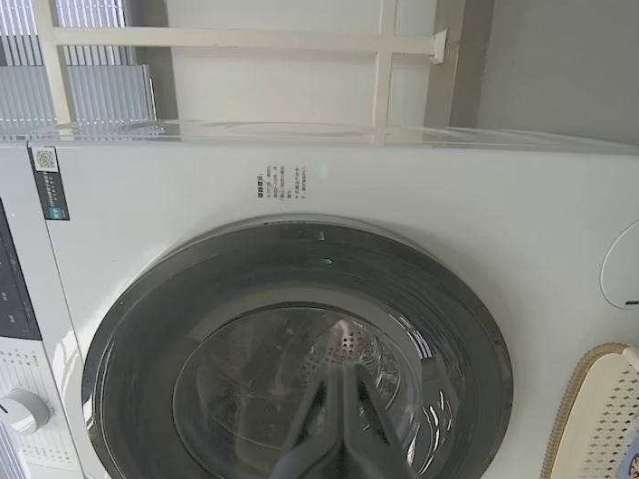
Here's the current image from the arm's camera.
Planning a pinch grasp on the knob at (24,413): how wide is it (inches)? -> Something like 1.9 inches.
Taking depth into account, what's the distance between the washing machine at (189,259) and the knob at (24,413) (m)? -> ~0.294 meters
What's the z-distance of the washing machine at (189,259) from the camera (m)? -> That's 0.378 meters.
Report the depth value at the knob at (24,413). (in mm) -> 493 millimeters.
